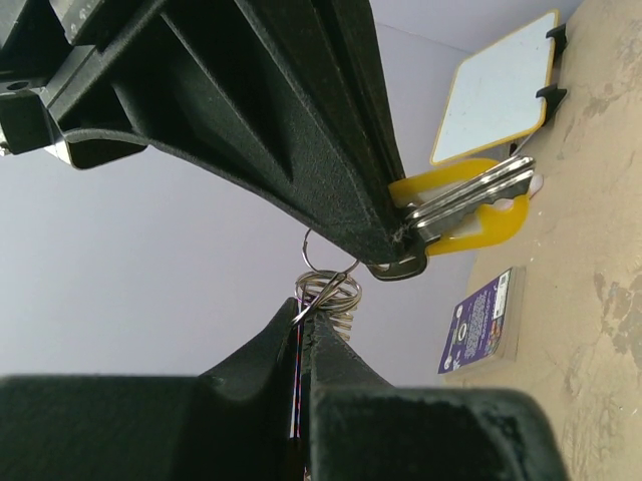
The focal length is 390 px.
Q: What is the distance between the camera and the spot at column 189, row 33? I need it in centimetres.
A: around 9 cm
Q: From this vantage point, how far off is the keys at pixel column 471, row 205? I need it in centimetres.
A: around 9 cm
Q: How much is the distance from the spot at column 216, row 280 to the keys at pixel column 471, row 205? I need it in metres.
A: around 0.69 m
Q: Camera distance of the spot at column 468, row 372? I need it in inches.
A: around 23 in
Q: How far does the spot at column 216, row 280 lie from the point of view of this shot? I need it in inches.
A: around 29 in
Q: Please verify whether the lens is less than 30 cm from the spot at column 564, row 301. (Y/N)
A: N
